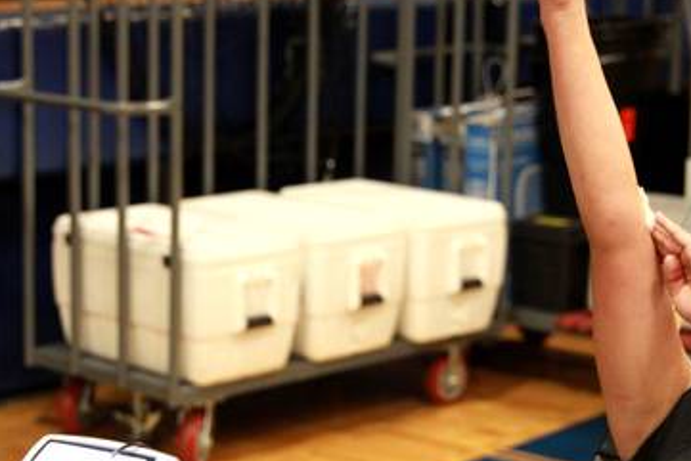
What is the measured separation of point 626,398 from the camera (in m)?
2.31

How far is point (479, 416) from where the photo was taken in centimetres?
485

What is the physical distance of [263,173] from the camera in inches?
194

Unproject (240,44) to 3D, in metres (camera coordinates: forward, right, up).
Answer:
(4.93, -0.27, 0.47)

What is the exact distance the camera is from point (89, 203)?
497 cm

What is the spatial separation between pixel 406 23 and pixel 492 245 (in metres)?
0.63

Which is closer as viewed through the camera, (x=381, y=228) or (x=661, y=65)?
(x=381, y=228)

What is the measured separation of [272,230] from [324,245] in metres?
0.13

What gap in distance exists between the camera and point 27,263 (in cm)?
462

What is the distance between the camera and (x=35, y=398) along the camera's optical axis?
4.97 meters

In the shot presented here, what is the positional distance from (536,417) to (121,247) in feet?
3.88

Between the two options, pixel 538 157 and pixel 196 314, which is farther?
pixel 538 157

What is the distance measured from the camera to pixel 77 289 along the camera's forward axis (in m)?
4.51

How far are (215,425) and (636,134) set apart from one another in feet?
5.07

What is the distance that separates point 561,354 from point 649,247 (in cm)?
328

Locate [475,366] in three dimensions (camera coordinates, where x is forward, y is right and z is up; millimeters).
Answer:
(5372, 366, -382)

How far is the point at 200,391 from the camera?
433 centimetres

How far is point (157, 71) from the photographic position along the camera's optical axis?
454 cm

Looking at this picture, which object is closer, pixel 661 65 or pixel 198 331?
pixel 198 331

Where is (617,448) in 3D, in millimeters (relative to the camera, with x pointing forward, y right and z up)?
(2358, 337, -270)

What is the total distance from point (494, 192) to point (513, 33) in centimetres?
51
